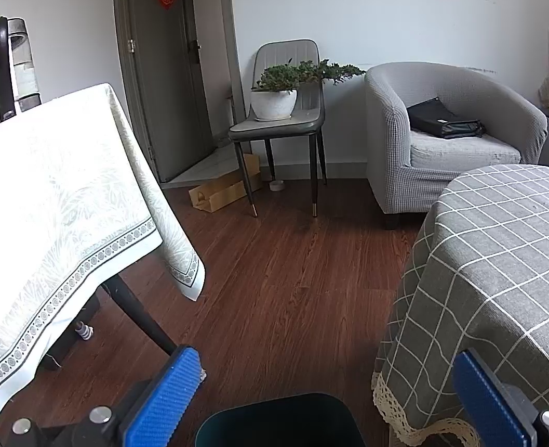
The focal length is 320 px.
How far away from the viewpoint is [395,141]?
39.37 inches

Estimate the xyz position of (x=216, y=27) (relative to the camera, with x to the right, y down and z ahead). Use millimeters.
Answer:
(-561, -1691, 2369)

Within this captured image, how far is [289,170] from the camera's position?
1890mm

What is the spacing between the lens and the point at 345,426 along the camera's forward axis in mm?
377

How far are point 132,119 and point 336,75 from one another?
145.6 cm

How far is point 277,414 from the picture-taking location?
405 mm

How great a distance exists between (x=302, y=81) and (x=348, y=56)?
38.3cm

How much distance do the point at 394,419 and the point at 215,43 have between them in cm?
288.4

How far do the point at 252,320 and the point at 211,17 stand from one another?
100.79 inches

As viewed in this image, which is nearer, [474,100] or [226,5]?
[474,100]

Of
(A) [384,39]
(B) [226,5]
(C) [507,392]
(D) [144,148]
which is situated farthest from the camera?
(D) [144,148]

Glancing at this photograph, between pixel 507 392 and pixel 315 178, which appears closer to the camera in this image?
pixel 507 392

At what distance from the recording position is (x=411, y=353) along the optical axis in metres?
0.267

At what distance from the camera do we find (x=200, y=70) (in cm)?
259.1

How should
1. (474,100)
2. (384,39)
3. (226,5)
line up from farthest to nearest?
(226,5) → (384,39) → (474,100)

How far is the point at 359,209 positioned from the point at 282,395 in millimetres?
981

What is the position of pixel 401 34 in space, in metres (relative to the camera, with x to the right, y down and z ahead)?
(0.600, -0.997, 1.341)

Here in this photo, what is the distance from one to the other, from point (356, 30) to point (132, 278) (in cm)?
158.8

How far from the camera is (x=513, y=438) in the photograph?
0.049 metres

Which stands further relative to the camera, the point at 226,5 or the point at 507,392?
the point at 226,5

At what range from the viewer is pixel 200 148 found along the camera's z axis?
2753 millimetres

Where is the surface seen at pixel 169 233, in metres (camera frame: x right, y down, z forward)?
(-0.190, 0.015, 0.552)

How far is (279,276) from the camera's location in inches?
43.57
